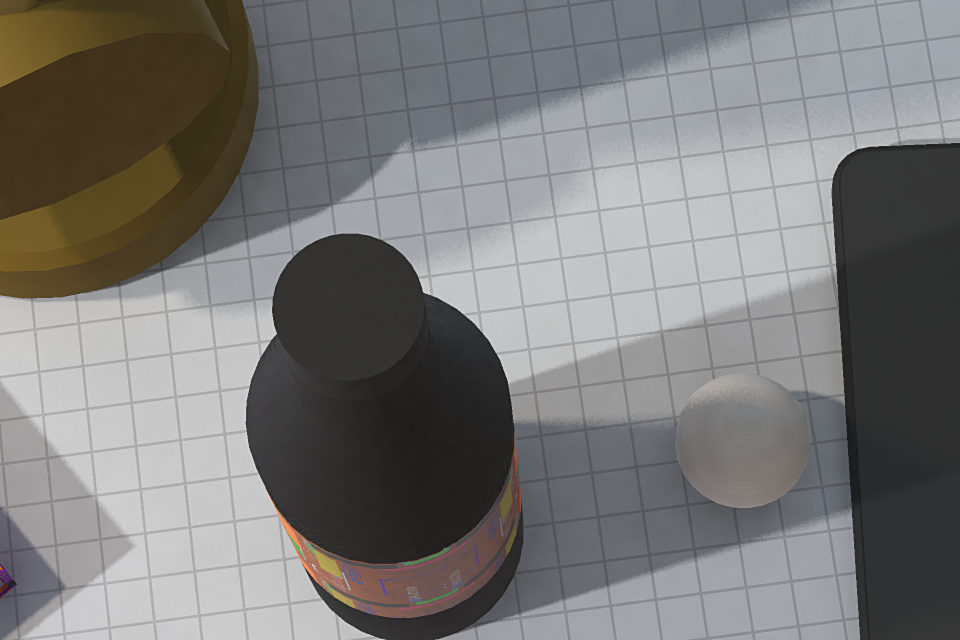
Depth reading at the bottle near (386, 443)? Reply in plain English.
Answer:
That's 66.8 centimetres.
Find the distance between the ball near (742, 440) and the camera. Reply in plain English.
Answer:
It's about 81.0 centimetres away.
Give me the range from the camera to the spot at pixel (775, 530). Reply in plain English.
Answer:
84.0 centimetres or so.
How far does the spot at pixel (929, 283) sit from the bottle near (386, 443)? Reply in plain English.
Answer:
It comes to 23.0 centimetres.
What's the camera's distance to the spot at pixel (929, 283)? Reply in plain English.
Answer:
That's 84.7 centimetres.
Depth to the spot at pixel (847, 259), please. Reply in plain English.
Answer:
Depth: 85.0 centimetres.
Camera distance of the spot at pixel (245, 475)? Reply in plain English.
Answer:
84.8 centimetres or so.
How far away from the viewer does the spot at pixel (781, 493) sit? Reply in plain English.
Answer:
Roughly 82.2 centimetres.
